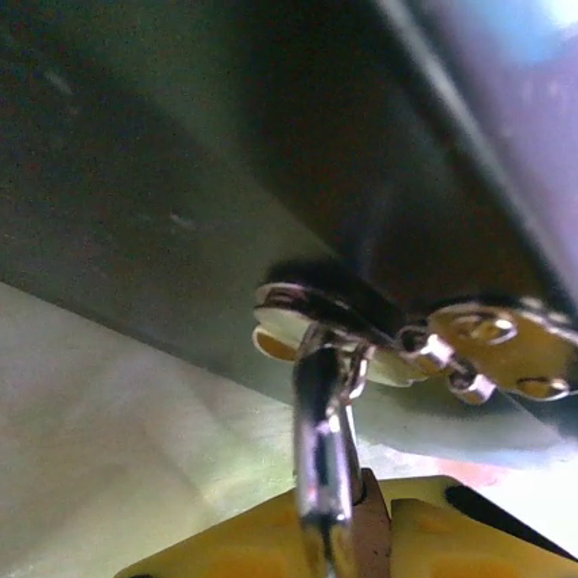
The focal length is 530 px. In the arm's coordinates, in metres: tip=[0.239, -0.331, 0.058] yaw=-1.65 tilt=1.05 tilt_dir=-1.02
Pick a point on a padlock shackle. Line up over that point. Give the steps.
Padlock shackle: at (321, 433)
Going straight down, the gripper lands at: (358, 490)
Error right in the image: about -0.024 m
Error up in the image: about 0.015 m
Image right, in the arm's axes = (cos(yaw), sin(yaw)) = (cos(-1.65), sin(-1.65)) = (-0.079, -0.997)
Image up, in the arm's axes = (-sin(yaw), cos(yaw)) = (0.997, -0.079)
Move = error right * image right + error up * image up = -0.024 * (-0.079, -0.997) + 0.015 * (0.997, -0.079) = (0.017, 0.023) m
Target = tip + move = (0.239, -0.331) + (0.017, 0.023) = (0.256, -0.308) m
Length of the move = sqrt(0.017^2 + 0.023^2) = 0.029 m
Already lined up (within 0.02 m)? 0.029 >= 0.02, so no
